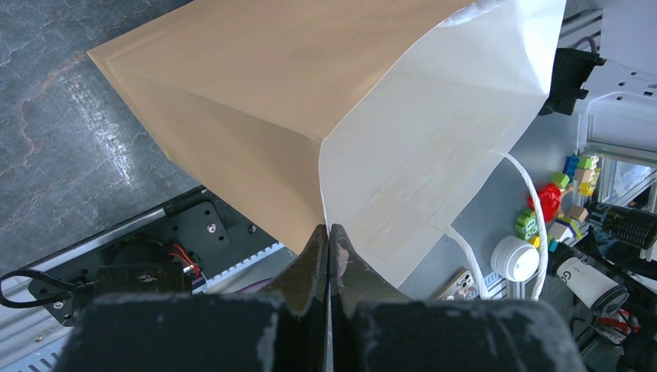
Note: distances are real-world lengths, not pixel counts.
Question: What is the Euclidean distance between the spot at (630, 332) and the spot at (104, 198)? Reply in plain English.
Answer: The 3D distance between the spot at (630, 332) and the spot at (104, 198) comes to 3.994 m.

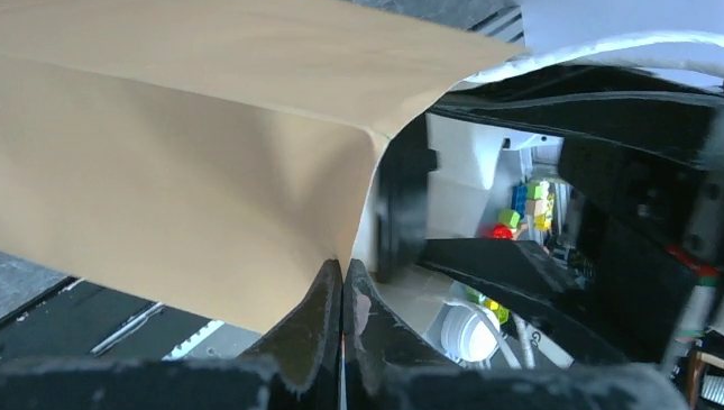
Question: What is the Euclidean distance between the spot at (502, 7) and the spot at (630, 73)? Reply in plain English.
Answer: The 3D distance between the spot at (502, 7) and the spot at (630, 73) comes to 0.630 m.

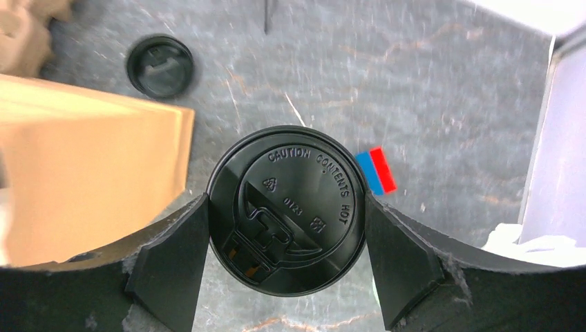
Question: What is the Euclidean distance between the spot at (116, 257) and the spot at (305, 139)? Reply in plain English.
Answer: The 3D distance between the spot at (116, 257) and the spot at (305, 139) comes to 0.096 m.

